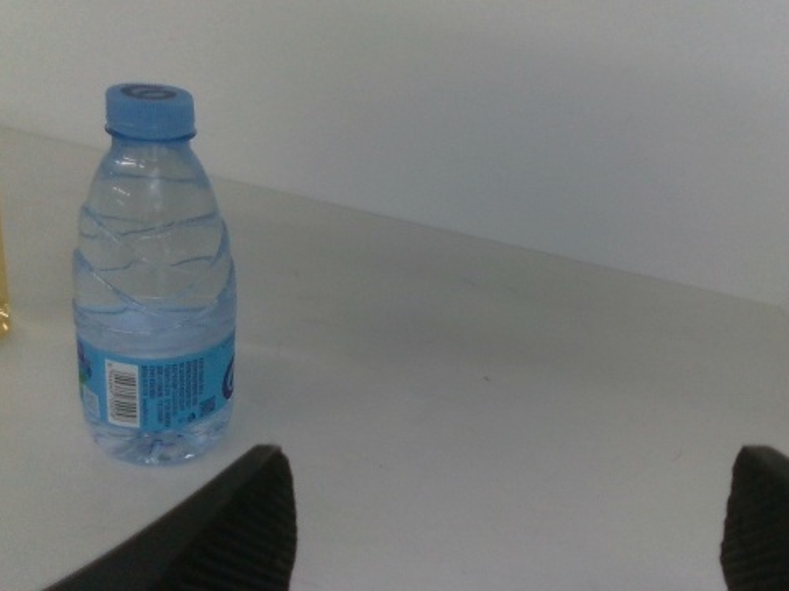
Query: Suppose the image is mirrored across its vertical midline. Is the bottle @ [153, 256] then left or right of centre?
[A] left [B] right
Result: B
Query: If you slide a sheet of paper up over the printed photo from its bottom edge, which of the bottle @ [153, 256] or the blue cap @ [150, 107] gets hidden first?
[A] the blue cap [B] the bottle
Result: B
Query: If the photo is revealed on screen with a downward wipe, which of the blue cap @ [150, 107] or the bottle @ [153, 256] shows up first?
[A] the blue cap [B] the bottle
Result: A
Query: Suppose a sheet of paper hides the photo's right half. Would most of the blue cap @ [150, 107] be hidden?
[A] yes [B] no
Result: B
